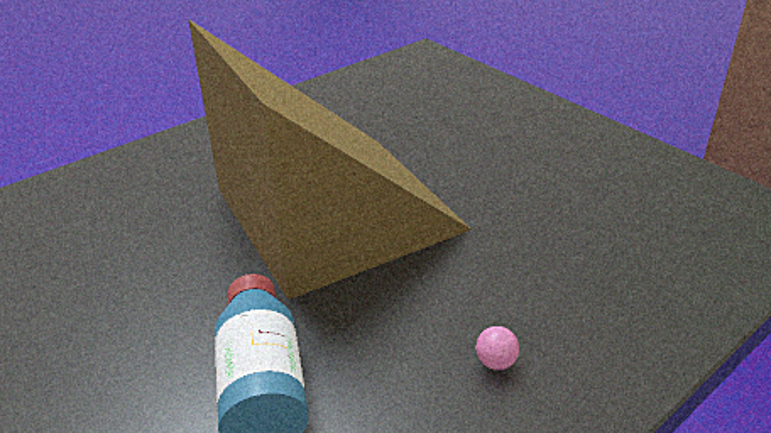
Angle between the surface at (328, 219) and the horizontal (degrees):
90 degrees
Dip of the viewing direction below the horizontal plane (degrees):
37 degrees
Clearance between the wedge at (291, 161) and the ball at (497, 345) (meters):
0.10 m
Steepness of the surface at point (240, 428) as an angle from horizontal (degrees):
90 degrees
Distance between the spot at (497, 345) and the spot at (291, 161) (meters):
0.17 m
